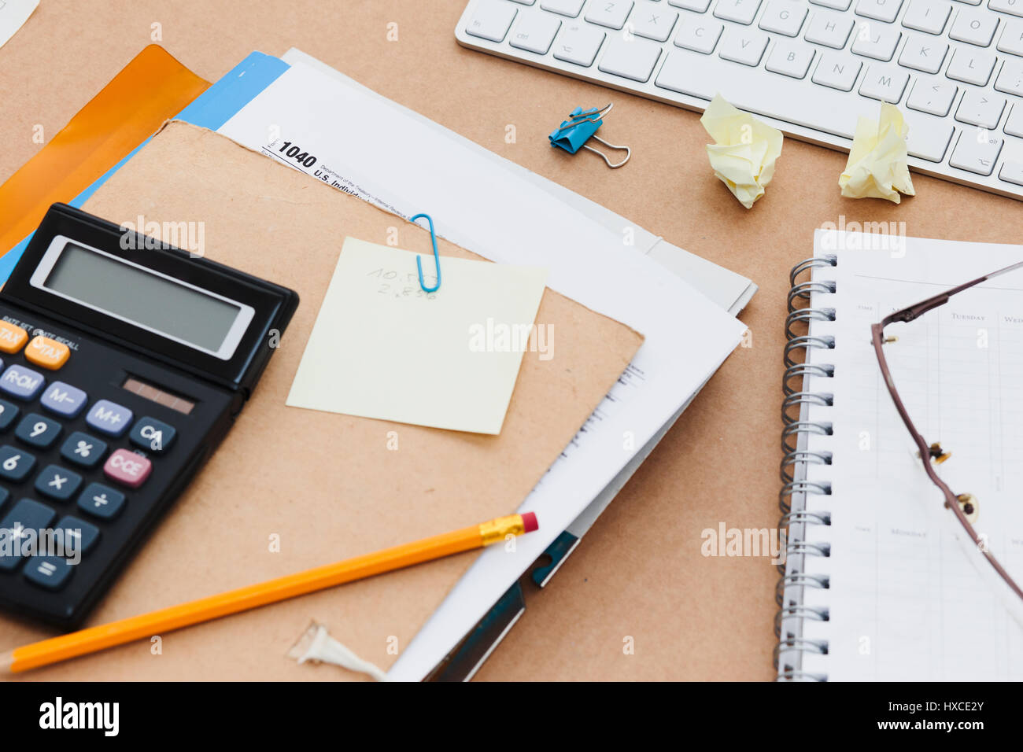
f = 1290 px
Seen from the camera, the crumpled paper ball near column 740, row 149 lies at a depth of 462 millimetres.
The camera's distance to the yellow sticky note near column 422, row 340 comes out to 419 millimetres.
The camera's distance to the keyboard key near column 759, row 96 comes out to 474 millimetres.
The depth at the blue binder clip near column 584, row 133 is 477 millimetres.
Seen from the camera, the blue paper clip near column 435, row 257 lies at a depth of 432 millimetres.
